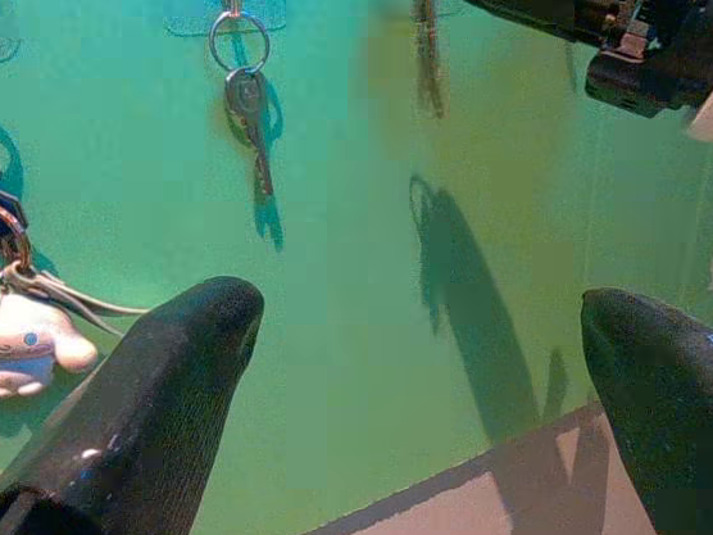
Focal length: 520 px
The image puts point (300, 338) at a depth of 0.244 m.
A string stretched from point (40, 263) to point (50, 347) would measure 0.030 m.
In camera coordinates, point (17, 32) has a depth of 0.162 m.
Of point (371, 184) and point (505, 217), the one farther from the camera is point (505, 217).
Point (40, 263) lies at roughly 0.184 m from the camera.
